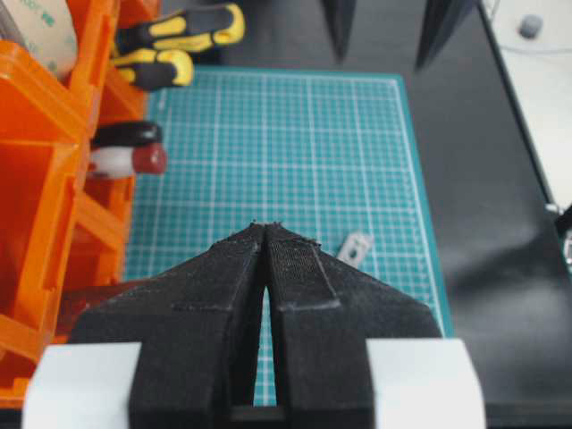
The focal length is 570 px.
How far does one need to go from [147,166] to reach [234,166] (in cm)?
22.0

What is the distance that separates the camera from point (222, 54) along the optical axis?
643 millimetres

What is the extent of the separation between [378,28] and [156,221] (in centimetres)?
37.2

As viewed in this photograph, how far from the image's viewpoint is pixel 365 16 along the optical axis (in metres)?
0.701

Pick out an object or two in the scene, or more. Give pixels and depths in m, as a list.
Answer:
- rack [35, 179]: 0.258 m

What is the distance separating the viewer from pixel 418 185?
55.5 cm

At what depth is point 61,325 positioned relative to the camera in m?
0.283

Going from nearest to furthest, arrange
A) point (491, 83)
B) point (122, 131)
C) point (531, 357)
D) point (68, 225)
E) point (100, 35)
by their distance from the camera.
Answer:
point (68, 225) < point (100, 35) < point (122, 131) < point (531, 357) < point (491, 83)

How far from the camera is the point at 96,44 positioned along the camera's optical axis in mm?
278

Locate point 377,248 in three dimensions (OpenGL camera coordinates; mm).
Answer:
(92, -33, -511)

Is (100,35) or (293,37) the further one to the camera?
(293,37)

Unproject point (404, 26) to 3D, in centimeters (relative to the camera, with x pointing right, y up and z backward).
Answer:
(15.8, 22.6, -69.6)

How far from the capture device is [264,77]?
62.7 cm

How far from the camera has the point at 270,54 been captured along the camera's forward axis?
0.649 metres

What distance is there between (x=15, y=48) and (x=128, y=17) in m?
0.234

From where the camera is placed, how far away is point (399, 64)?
65.5cm

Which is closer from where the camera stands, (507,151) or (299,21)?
(507,151)

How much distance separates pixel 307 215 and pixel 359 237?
0.052m
